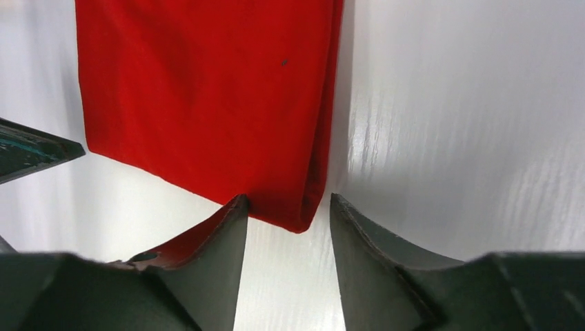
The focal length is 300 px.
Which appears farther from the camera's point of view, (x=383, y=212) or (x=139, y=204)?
(x=139, y=204)

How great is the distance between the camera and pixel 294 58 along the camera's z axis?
0.144 meters

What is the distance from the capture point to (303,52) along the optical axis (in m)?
0.140

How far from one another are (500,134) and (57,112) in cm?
41.5

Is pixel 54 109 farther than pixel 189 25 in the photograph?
Yes

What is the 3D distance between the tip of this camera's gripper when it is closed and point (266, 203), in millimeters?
23

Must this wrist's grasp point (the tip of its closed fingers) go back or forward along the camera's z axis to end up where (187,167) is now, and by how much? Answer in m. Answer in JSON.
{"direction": "forward", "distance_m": 0.050}

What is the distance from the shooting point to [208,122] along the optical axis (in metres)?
0.181

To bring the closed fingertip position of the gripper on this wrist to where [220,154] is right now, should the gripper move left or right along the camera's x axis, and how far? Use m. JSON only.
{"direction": "left", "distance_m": 0.042}

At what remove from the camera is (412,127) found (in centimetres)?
13.0

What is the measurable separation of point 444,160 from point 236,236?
3.57 inches

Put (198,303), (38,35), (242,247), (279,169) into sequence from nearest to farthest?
(198,303), (242,247), (279,169), (38,35)

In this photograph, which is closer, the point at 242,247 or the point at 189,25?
the point at 242,247

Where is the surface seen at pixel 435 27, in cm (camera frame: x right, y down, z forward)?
(5.9, -5.7, 12.0)

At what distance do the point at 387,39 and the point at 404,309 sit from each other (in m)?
0.113

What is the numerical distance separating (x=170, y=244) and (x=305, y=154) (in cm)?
8.1

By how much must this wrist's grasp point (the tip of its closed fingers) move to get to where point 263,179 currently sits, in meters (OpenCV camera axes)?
(-0.014, -0.010, 0.017)

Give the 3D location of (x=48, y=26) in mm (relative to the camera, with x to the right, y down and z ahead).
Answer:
(-262, -152, 319)

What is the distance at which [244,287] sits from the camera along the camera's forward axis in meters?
0.201

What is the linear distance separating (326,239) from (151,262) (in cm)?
10.9

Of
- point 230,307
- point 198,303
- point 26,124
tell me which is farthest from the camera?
point 26,124

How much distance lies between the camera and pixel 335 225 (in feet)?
0.420

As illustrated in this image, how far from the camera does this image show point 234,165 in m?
0.177

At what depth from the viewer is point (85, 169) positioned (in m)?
0.314

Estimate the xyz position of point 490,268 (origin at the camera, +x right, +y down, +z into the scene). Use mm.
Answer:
(23, 12, 34)

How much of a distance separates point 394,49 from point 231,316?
0.416 feet

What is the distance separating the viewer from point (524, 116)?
108 millimetres
